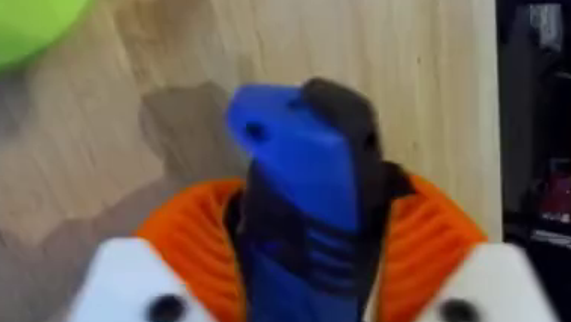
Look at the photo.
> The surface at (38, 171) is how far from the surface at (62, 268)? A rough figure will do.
around 3 cm
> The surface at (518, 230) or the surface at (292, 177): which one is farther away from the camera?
the surface at (518, 230)
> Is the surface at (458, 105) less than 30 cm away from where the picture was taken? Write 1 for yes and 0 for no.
0
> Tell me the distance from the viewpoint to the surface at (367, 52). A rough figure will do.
around 30 cm
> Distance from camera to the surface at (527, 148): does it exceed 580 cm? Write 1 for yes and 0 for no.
0
